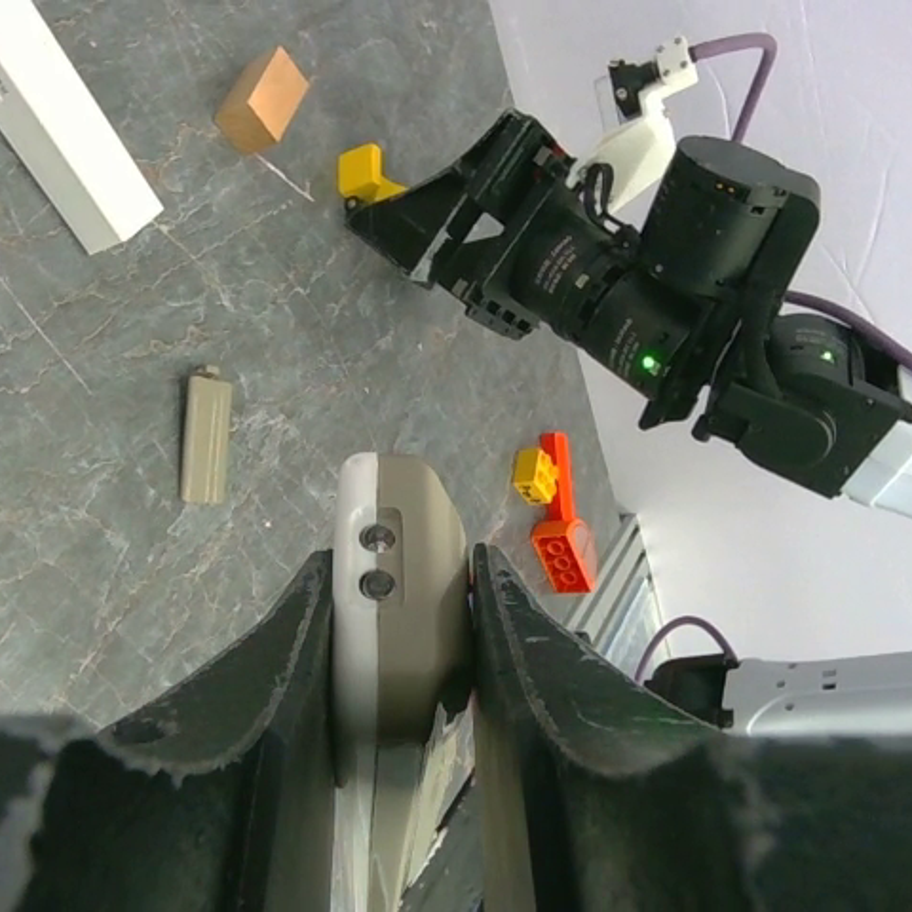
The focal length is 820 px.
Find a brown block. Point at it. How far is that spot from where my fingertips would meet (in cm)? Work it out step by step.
Where the fingertips would meet: pixel (407, 561), depth ≈ 14.9 cm
Brown block: pixel (266, 94), depth ≈ 39.9 cm
Forward = object depth − fingertip depth = 39.9 − 14.9 = 25.0 cm
Right of the fingertips ≈ -7.2 cm
Down from the fingertips ≈ -19.6 cm
Straight-line distance = √(forward² + right² + down²) = √(25.0² + (-7.2)² + (-19.6)²) = 32.6 cm
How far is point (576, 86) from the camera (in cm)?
73.2
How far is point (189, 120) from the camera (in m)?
0.386
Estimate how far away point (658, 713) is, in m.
0.078
